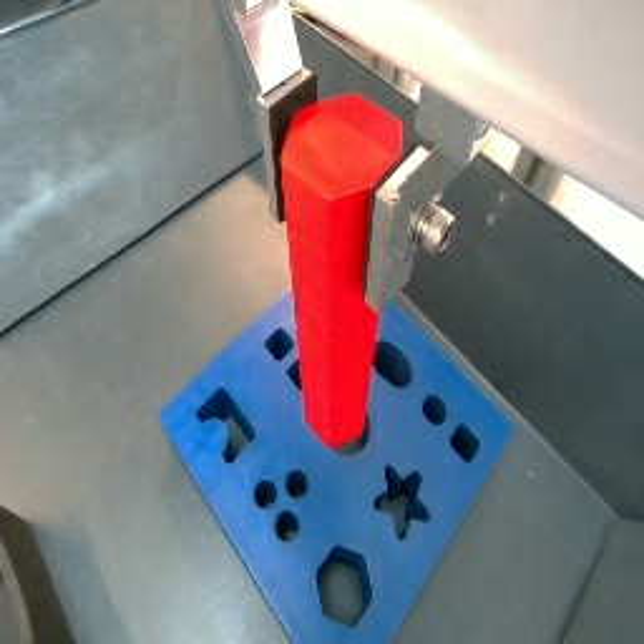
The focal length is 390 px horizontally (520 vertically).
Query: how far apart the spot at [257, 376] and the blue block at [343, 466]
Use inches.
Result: Just about 4.0 inches.
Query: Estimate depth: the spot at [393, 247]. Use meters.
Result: The spot at [393, 247] sits about 0.116 meters away.
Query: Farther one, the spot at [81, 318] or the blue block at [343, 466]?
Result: It's the spot at [81, 318].
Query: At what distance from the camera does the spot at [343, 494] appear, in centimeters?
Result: It's 32.3 centimeters away.
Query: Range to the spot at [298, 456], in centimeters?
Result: 33.6 centimeters.
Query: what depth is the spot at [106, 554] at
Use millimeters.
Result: It's about 342 millimeters away.
